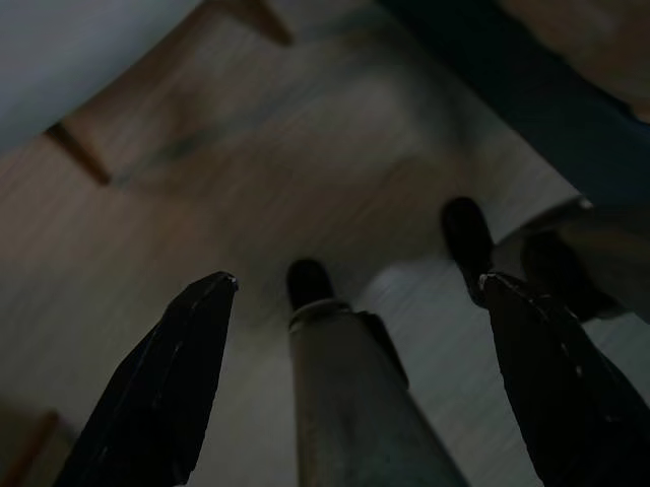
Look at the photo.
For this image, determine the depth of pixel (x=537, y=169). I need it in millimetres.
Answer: Around 675 mm.
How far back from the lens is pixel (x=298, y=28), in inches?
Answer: Around 24.9 in.
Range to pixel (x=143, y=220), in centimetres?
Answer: Around 64.1 cm.
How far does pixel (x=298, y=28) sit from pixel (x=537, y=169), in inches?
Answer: Around 17.6 in.
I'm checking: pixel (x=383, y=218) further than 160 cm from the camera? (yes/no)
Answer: No.
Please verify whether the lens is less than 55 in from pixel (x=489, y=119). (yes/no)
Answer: Yes.
